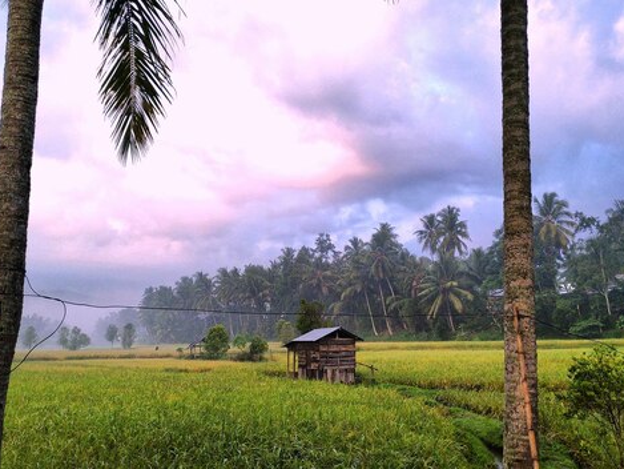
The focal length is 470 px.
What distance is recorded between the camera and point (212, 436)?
8770 mm

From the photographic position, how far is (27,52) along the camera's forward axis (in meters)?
5.13

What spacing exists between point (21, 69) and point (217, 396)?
39.2 feet

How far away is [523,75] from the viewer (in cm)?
719

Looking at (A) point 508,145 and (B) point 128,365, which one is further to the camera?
(B) point 128,365

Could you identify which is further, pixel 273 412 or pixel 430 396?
pixel 430 396

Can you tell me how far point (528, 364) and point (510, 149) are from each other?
3.25 meters

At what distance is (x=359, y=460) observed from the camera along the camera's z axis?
798cm

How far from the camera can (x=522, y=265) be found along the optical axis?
6.86m

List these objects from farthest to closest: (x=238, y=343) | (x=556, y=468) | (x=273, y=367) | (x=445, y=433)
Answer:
(x=238, y=343) > (x=273, y=367) > (x=445, y=433) > (x=556, y=468)

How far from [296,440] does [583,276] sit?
50.5 meters

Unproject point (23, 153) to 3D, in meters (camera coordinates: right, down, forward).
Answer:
(-2.97, -0.83, 4.96)

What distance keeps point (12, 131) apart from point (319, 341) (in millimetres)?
19310

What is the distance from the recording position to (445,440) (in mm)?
9324

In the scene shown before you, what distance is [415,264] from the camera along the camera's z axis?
236 feet

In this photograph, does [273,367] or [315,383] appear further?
[273,367]

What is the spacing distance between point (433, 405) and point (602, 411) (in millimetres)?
7364

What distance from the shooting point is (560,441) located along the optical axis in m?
10.0

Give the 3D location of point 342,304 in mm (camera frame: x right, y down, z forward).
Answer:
(5080, 11400, 75839)

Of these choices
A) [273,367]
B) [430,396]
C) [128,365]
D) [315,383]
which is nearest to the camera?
[430,396]

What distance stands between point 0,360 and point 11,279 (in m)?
0.78

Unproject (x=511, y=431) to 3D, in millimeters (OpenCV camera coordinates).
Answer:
(2882, 2831, 6594)

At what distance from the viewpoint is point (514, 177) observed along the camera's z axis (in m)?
7.02
